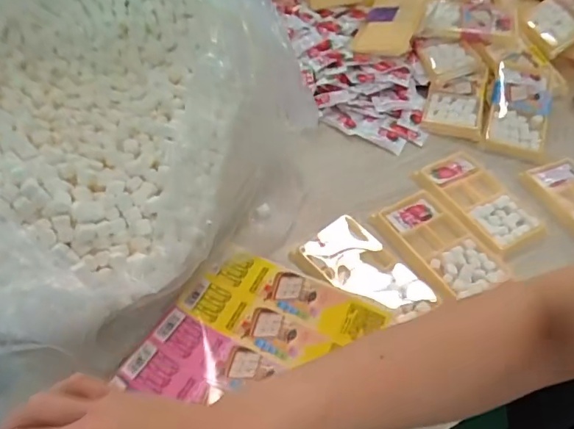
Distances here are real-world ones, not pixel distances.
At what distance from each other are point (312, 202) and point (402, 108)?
0.636 feet

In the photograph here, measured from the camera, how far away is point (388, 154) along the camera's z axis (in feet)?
1.892

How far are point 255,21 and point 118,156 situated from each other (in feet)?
0.598

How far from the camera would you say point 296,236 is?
0.483m

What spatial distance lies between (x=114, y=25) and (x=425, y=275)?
40.9cm

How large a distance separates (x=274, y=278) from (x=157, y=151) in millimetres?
155

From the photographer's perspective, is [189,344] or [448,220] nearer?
[189,344]

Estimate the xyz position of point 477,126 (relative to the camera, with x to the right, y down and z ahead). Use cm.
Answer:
(23.8, -11.0, 59.6)

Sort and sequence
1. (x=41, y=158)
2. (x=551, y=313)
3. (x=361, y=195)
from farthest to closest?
(x=361, y=195), (x=41, y=158), (x=551, y=313)

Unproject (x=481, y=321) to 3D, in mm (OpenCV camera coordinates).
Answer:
(120, 66, 293)

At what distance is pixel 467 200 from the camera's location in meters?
0.522

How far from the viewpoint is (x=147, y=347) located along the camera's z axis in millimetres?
379

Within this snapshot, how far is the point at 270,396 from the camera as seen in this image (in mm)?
288

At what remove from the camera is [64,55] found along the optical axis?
1.632 feet

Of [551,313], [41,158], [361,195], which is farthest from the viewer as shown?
[361,195]

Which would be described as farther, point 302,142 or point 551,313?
point 302,142

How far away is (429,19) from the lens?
68.4 centimetres

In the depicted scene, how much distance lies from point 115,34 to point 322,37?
0.284m

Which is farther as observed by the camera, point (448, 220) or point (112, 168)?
point (448, 220)

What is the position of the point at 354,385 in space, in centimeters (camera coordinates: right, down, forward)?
(4.1, 10.3, 28.7)

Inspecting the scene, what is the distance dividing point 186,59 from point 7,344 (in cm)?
30.0

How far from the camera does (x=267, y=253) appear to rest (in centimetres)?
45.9

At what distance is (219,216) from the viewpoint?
397 millimetres
